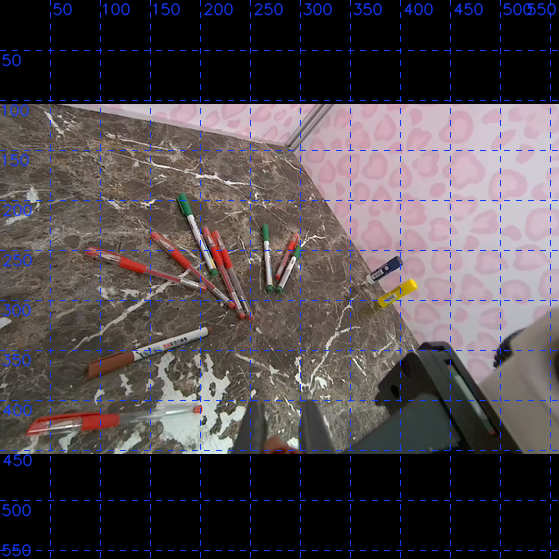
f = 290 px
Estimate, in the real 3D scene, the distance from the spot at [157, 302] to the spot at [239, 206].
~26.7 cm
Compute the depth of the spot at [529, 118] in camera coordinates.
~60.0 cm
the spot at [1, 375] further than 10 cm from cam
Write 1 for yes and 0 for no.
1
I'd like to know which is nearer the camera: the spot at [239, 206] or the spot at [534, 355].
the spot at [534, 355]
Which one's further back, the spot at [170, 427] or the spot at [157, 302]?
the spot at [157, 302]
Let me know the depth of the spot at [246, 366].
~41.1 cm
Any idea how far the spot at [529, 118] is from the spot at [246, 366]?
~74.6 cm
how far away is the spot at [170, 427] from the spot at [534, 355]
~31.7 cm
